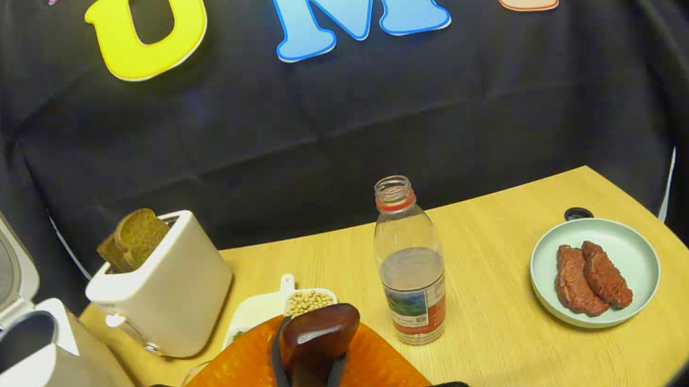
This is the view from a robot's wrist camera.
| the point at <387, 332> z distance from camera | 321 mm |
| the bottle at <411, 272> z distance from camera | 234 mm |
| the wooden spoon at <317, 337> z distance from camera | 91 mm |
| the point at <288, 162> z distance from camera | 569 mm |
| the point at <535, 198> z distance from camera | 463 mm |
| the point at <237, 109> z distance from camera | 521 mm |
